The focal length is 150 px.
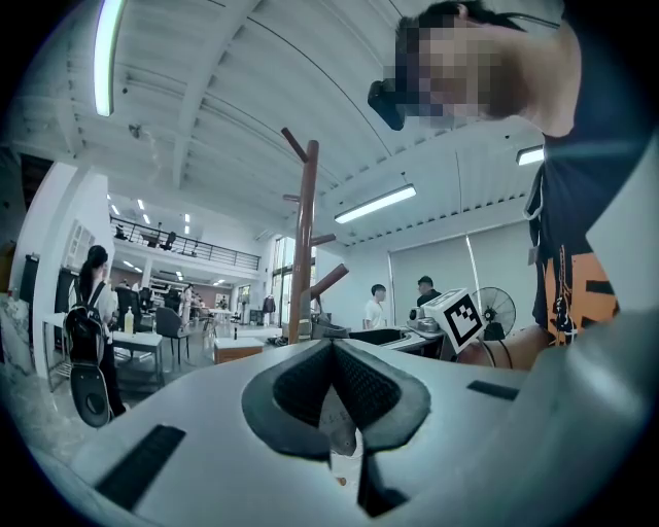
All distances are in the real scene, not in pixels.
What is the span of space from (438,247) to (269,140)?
11.165 ft

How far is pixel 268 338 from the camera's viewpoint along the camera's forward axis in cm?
374.5

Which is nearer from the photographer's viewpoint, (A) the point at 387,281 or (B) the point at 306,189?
(B) the point at 306,189

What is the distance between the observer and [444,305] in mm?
163

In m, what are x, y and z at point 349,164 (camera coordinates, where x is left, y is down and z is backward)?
(-0.225, -1.177, -1.667)

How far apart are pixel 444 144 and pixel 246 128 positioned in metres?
2.031

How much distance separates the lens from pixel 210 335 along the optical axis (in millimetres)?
3037

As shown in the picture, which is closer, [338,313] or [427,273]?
[427,273]

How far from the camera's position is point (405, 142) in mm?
1312

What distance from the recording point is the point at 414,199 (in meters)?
2.213

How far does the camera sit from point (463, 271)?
97.39 inches

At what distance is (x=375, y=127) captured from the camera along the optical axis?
1186mm

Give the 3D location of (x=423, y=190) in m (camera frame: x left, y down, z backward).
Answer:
(-1.392, -1.076, -2.005)

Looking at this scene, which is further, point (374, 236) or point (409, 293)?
point (374, 236)

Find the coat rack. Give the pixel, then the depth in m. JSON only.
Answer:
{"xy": [304, 248], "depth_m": 0.283}

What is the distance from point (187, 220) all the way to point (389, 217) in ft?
19.616

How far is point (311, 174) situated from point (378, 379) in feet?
1.258

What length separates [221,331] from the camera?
342.1 centimetres
